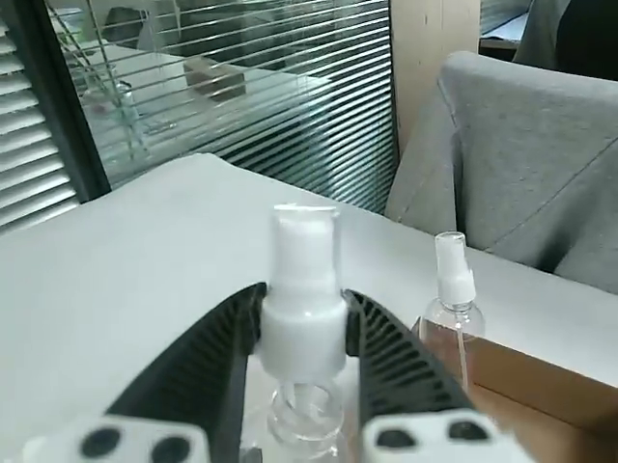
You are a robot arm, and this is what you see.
depth of point (245, 323)
Round it. Answer in a sentence.
Along the camera's viewing axis, point (245, 323) is 12 cm out.

Depth reading at point (133, 352)? Round it. Answer in a sentence.
Along the camera's viewing axis, point (133, 352) is 41 cm out.

Which lies at the greater depth: point (450, 260) or point (67, 414)? Answer in a sentence.
Between point (450, 260) and point (67, 414), the object deeper in the scene is point (67, 414).

Does point (353, 26) lie farther from the camera than point (526, 441)?
Yes

Report the point-to-point distance between point (245, 323) and point (353, 26). Round it. Answer in a sentence.
Point (245, 323) and point (353, 26) are 108 cm apart.

Can you tell how far point (134, 34) is from the camera? Round it. Answer in a sentence.
In camera coordinates, point (134, 34) has a depth of 67 cm.

